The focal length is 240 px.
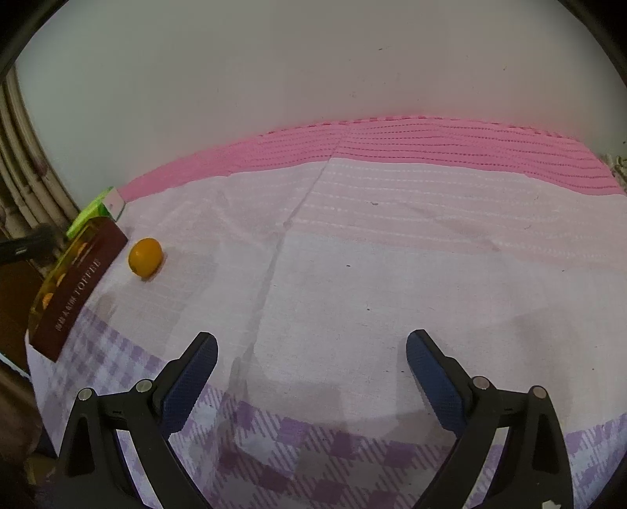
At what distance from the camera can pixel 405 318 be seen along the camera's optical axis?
0.122m

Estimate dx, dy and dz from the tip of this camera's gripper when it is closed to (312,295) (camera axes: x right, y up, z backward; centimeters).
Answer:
(-0.1, 1.9, -1.8)

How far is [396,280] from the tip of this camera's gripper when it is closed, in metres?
0.058

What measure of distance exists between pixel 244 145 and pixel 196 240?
24.8 cm

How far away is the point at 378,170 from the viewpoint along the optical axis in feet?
0.733

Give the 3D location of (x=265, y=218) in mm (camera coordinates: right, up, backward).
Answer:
(-41, 43, -213)

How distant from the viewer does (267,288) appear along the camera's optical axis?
0.160 metres

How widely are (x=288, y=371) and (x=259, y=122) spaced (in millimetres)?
426

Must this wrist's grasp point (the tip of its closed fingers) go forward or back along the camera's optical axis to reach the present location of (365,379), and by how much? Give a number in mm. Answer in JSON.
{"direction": "back", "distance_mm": 22}

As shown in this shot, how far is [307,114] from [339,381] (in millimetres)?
401

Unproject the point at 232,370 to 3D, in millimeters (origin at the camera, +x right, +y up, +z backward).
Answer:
(-46, -61, -126)

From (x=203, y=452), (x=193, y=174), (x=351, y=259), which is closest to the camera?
(x=203, y=452)

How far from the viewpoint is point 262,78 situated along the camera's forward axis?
31.3 cm

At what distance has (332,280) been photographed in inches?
5.94

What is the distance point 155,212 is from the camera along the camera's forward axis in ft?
1.028

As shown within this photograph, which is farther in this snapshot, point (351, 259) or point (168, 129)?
point (168, 129)

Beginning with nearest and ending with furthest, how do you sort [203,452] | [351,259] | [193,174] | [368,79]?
[203,452] < [351,259] < [368,79] < [193,174]

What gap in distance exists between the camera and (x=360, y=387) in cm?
10.5

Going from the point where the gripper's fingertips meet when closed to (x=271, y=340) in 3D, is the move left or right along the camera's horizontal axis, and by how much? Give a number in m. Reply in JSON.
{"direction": "left", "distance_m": 0.024}

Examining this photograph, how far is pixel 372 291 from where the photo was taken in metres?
0.138

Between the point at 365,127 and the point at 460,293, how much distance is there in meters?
0.292

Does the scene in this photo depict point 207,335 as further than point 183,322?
No

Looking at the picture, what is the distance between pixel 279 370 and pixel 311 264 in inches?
2.91

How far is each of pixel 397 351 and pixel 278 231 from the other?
0.131 m

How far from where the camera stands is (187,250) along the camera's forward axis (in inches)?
8.55

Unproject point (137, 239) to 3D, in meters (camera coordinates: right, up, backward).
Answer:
(-0.245, 0.037, -0.274)

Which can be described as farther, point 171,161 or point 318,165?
point 171,161
